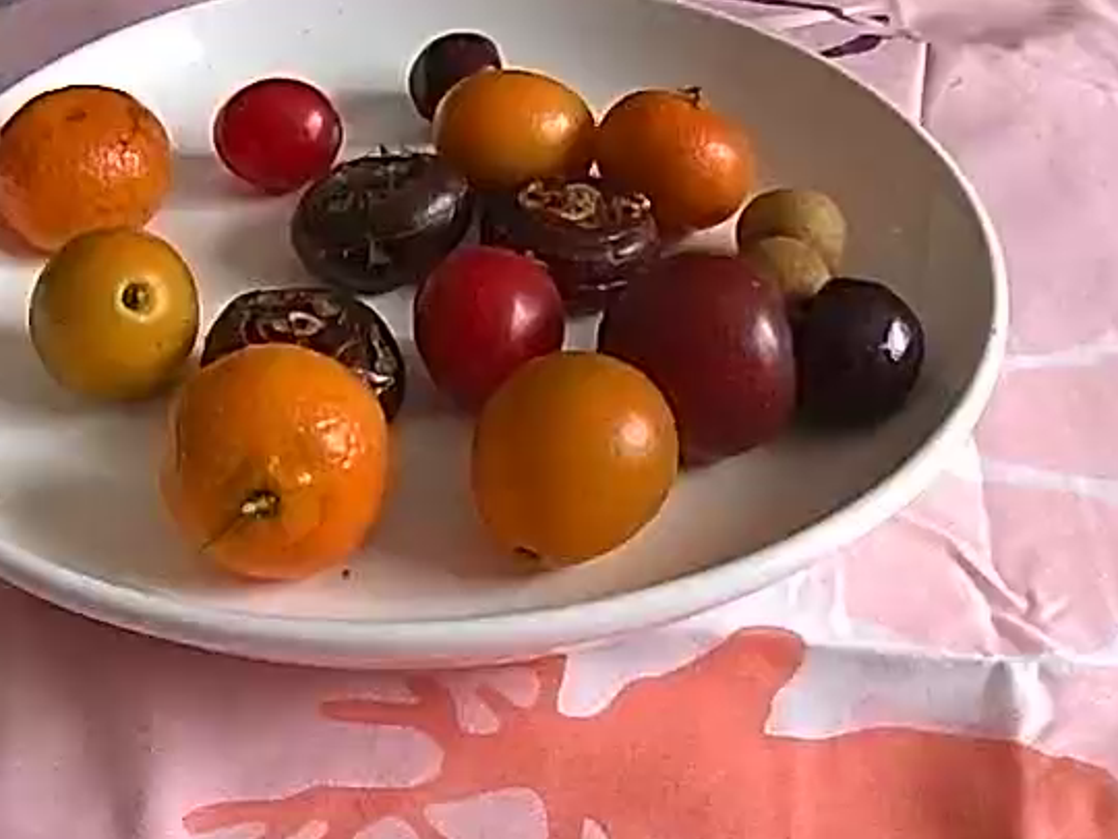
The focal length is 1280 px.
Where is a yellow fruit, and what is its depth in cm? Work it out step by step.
Location: (114, 311)
Edges: (114, 228), (114, 400)
Apparent size = 400 - 228 = 172 px
Actual size ≈ 3.5 cm
Depth = focal length * actual size / apparent size = 1280 * 3.5 / 172 = 26.0 cm
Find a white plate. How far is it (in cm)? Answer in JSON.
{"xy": [938, 193], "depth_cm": 27.8}
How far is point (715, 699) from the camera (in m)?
0.218
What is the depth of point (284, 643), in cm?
18.8
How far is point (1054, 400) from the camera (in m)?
0.269
